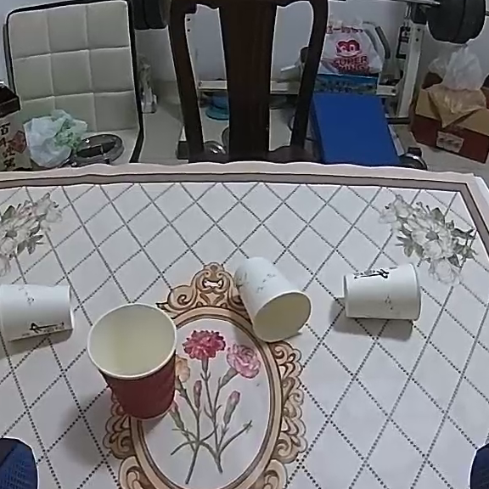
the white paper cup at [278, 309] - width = 2.4 in
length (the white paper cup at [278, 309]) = 4.1 in
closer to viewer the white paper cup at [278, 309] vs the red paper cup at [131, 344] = The red paper cup
